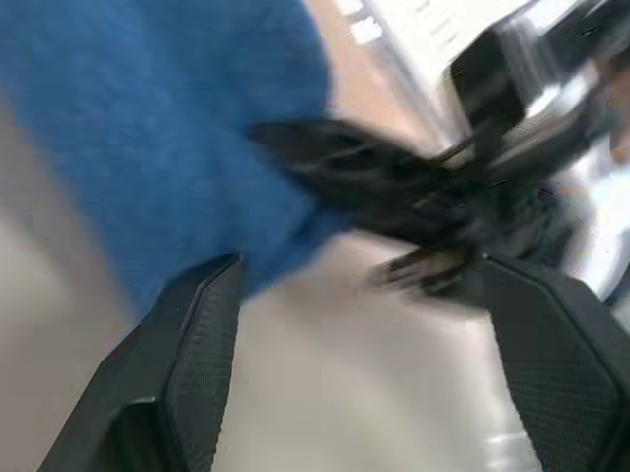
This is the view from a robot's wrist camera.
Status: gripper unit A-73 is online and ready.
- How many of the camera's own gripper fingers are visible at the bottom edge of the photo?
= Two
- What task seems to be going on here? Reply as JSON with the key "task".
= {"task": "handling or moving a piece of cloth with a gripper"}
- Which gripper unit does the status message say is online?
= Unit A-73
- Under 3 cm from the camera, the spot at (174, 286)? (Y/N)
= N
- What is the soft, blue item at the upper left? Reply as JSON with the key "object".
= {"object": "a cloth, likely a towel"}
